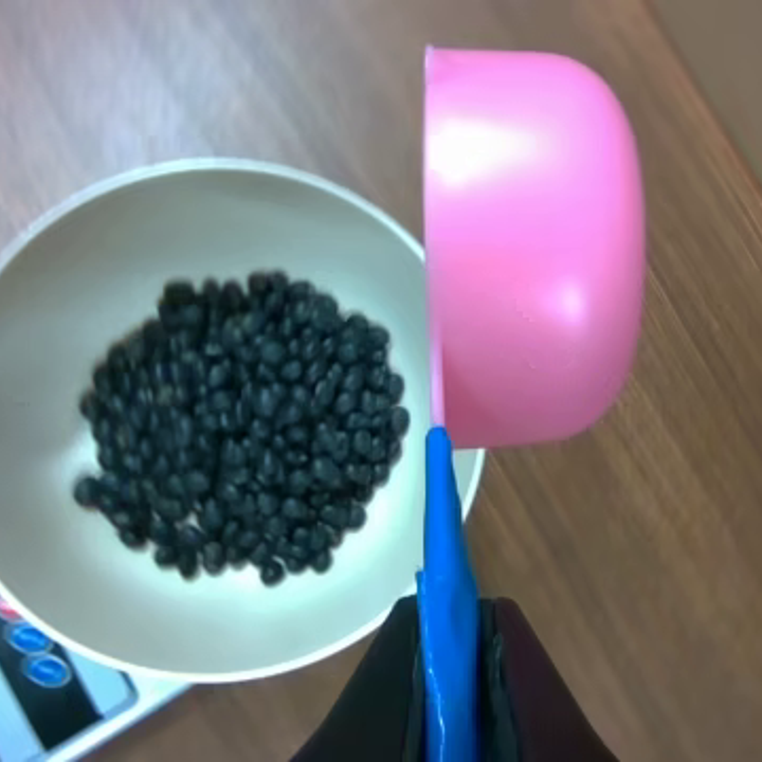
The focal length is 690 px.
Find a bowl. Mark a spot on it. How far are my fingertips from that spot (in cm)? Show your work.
Where the fingertips would meet: at (459, 632), depth ≈ 9.5 cm
Bowl: at (202, 219), depth ≈ 25.4 cm
Forward = object depth − fingertip depth = 25.4 − 9.5 = 15.9 cm
Right of the fingertips ≈ -9.6 cm
Down from the fingertips ≈ -9.5 cm
Distance = √(forward² + right² + down²) = √(15.9² + (-9.6)² + (-9.5)²) = 20.9 cm
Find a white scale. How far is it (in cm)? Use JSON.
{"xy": [37, 705], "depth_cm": 26.2}
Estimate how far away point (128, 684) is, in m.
0.266
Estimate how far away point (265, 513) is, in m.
0.263
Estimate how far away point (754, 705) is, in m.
0.348
